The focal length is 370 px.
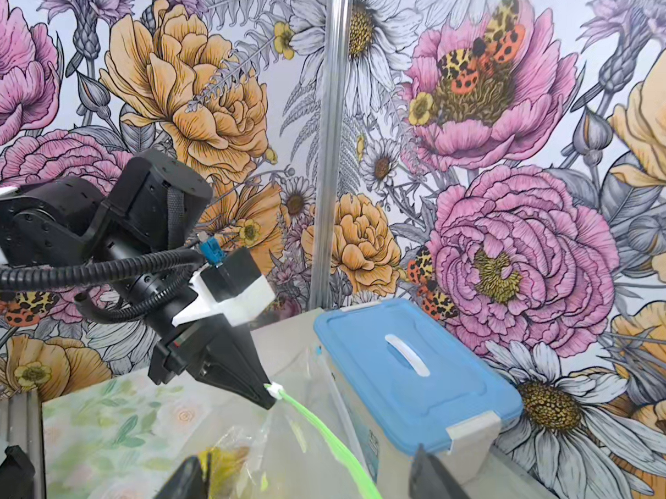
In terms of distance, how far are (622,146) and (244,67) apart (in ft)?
2.172

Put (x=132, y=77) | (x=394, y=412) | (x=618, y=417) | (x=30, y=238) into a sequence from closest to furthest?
(x=30, y=238)
(x=394, y=412)
(x=618, y=417)
(x=132, y=77)

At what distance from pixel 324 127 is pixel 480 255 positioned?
468 millimetres

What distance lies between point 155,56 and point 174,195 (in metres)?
0.492

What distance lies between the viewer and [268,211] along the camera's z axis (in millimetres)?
914

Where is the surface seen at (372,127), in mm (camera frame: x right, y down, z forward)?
(87, -258, 861)

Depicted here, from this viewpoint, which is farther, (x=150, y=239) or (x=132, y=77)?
(x=132, y=77)

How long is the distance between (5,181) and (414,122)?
747mm

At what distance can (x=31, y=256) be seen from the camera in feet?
0.997

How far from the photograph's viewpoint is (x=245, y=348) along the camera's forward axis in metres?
0.324

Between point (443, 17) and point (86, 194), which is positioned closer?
point (86, 194)

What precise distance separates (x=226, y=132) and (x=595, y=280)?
0.714m

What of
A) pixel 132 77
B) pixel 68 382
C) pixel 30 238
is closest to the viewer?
pixel 30 238

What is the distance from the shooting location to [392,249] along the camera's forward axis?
0.884 metres

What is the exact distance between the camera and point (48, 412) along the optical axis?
0.668 metres

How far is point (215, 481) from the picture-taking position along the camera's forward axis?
21.83 inches

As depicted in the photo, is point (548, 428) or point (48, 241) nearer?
point (48, 241)

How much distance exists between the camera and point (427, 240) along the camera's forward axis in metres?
0.809

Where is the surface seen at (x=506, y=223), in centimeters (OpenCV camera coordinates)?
(30.4, -4.2, 67.8)

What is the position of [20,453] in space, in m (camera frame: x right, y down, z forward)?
(-0.417, 0.253, 0.457)

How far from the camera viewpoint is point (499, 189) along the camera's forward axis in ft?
2.213

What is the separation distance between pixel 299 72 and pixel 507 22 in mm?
425

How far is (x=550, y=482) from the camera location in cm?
69.0
